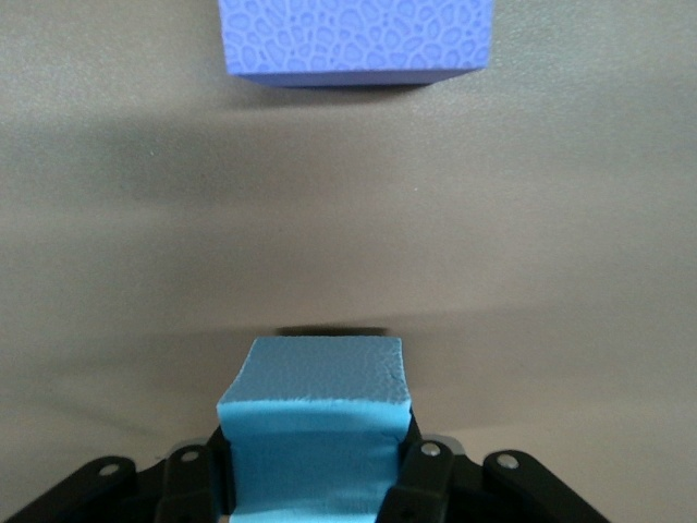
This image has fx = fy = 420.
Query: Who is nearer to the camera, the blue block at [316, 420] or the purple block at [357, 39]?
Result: The purple block is closer.
